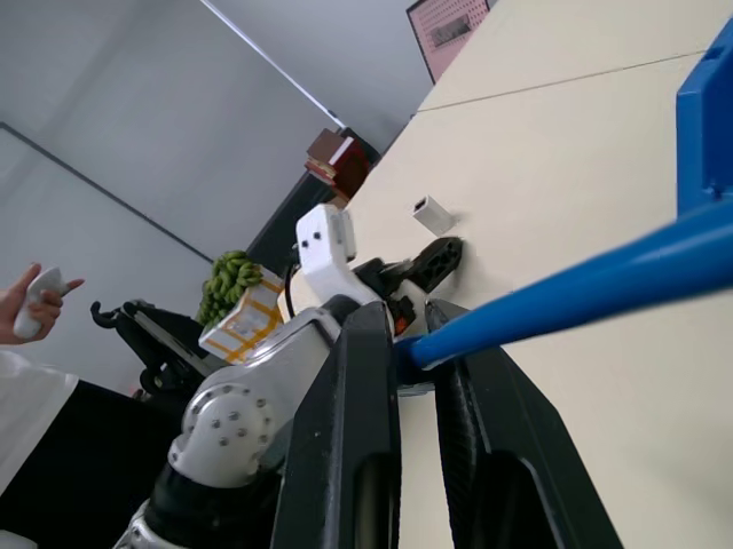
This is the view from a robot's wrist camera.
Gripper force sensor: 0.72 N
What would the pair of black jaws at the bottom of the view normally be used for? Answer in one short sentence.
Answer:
They are used to grip and hold objects.
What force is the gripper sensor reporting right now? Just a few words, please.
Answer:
0.72 N
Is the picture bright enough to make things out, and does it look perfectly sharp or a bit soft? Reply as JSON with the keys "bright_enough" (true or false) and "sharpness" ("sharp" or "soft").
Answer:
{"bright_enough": true, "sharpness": "soft"}
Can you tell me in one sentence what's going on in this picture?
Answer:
A black gripper holds a blue bar over a pale tabletop, with another robot arm, a bunch of green bananas and a person's hand holding a white device in the tilted background.
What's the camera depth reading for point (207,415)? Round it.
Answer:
25cm
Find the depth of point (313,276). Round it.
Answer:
31cm
